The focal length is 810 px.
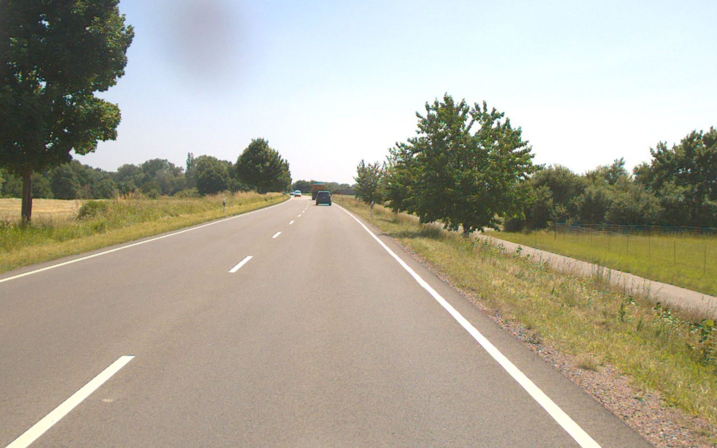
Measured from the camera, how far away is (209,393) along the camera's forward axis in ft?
20.2

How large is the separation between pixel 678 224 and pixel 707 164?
502 centimetres

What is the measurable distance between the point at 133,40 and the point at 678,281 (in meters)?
18.6

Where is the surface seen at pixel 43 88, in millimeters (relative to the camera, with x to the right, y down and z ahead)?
(-8954, -3659, 22665)

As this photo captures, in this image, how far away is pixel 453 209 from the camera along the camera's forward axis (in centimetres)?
3207

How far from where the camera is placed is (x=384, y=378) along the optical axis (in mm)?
6773

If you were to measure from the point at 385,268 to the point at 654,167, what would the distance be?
155 feet

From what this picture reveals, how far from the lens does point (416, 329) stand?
9.20m

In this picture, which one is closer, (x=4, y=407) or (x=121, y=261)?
(x=4, y=407)

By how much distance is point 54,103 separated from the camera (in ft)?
75.7

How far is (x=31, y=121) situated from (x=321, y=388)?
18725 millimetres

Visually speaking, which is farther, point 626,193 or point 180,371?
point 626,193

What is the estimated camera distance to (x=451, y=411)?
18.8 ft

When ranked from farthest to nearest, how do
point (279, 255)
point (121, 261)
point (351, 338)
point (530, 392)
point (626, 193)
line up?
point (626, 193) > point (279, 255) > point (121, 261) > point (351, 338) > point (530, 392)

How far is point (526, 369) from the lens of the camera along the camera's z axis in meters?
7.21

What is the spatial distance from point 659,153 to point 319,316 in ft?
178

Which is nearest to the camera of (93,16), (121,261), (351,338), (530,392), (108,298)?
(530,392)

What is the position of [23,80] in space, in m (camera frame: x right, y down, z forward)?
(-11.19, -4.56, 26.56)

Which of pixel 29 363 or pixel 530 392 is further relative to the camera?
pixel 29 363

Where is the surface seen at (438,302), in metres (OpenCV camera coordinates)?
(1.12, 1.05, 11.41)

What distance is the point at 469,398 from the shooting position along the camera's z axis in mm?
6213

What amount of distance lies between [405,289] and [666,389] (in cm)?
632

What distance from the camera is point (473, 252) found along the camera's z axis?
22589 millimetres
